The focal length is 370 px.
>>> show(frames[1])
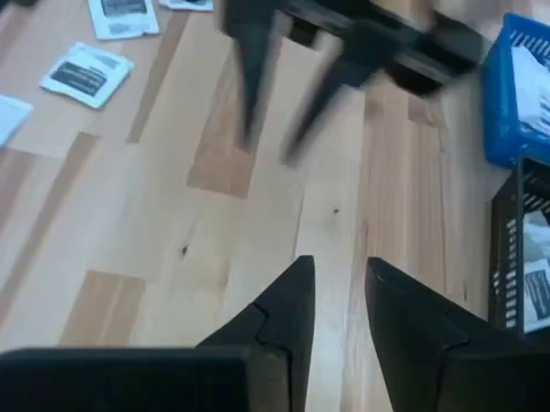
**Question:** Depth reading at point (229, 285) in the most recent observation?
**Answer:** It's roughly 25.5 centimetres from the lens.

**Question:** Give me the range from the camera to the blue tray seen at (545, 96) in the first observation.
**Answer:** It's roughly 32.2 centimetres from the lens.

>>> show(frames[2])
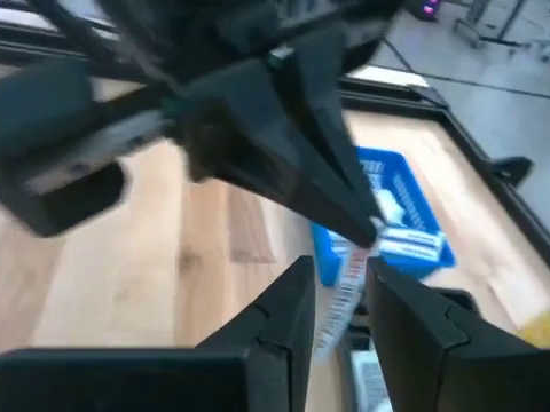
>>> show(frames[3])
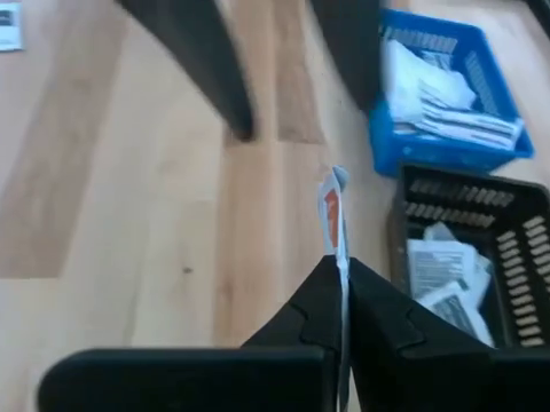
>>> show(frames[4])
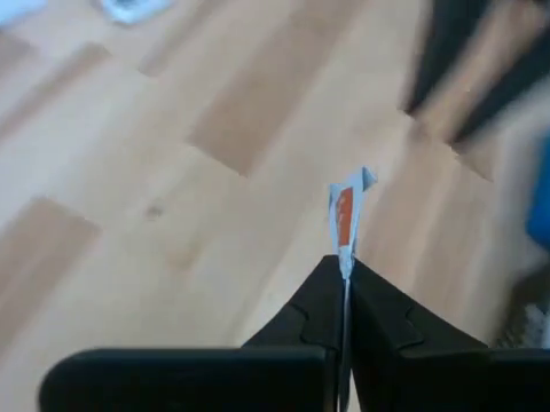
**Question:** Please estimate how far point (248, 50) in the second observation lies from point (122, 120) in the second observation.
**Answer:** Estimated: 5.0 centimetres.

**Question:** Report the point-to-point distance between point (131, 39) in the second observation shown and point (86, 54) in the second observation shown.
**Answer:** I'd say 42.4 centimetres.

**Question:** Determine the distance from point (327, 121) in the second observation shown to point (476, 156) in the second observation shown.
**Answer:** They're about 47.4 centimetres apart.

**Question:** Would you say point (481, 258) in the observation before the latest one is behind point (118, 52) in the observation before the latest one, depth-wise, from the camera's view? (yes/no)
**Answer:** No.

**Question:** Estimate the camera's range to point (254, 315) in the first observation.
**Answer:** 7.0 centimetres.

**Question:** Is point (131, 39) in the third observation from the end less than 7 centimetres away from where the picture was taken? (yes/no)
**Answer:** No.

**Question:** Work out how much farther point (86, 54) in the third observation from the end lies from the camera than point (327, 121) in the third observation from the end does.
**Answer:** Looks like 34.2 centimetres.

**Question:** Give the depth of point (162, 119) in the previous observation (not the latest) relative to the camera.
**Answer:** Depth: 29.2 centimetres.

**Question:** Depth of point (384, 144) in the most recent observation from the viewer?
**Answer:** The camera is 27.8 centimetres from point (384, 144) in the most recent observation.

